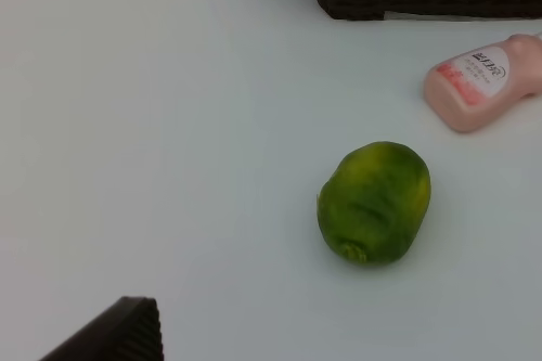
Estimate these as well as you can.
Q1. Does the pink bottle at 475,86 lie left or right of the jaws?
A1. right

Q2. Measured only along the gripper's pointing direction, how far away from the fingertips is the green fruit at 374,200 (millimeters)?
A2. 217

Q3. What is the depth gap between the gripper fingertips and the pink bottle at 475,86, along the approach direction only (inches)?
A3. 12.3

